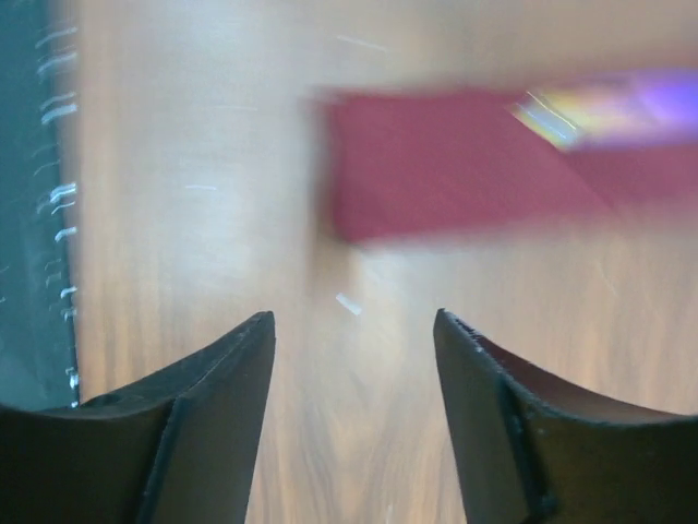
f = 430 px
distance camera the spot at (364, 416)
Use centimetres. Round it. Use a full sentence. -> The distance from the camera to the spot at (364, 416) is 29 cm.
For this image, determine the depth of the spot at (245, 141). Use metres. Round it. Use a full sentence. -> Along the camera's viewing axis, the spot at (245, 141) is 0.24 m out.
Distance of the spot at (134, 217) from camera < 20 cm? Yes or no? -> No.
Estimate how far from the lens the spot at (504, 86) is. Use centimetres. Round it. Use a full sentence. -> In camera coordinates, the spot at (504, 86) has a depth of 25 cm.
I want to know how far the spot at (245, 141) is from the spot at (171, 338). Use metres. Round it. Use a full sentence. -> The Euclidean distance from the spot at (245, 141) to the spot at (171, 338) measures 0.13 m.
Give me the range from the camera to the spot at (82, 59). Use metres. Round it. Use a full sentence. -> From the viewpoint of this photo, the spot at (82, 59) is 0.22 m away.
